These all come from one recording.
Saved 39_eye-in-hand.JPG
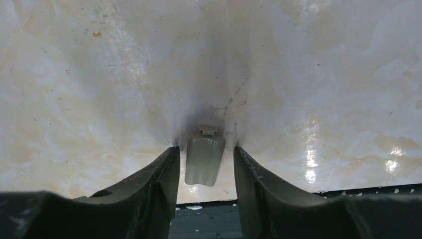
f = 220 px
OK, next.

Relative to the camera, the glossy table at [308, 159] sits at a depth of 15 centimetres.
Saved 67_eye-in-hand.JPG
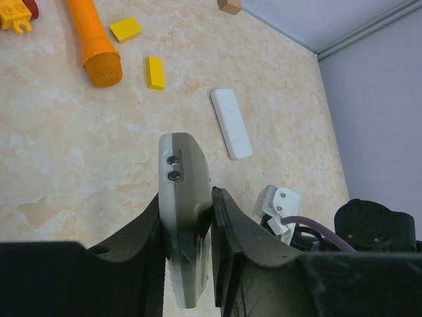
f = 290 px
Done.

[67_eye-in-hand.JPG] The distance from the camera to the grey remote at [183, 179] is 11 centimetres.
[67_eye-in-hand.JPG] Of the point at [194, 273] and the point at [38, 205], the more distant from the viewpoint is the point at [38, 205].
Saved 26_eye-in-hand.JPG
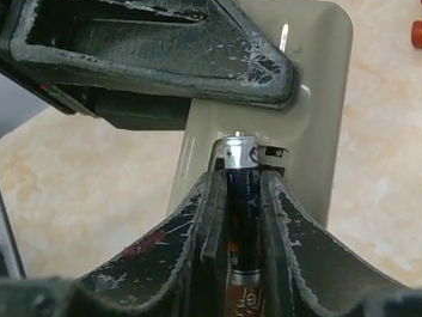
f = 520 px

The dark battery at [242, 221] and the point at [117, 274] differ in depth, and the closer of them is the point at [117, 274].
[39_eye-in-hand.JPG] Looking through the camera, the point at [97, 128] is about 15 centimetres away.
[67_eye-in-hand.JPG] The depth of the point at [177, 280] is 12 centimetres.
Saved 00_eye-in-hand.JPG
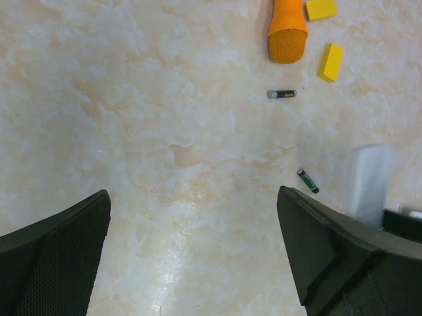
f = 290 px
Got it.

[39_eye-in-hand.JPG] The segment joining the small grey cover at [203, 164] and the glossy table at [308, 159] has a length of 7 centimetres.
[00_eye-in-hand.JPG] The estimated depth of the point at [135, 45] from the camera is 31 centimetres.
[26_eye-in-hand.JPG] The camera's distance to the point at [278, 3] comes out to 16 centimetres.
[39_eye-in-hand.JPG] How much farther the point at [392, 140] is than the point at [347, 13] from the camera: 4 centimetres.
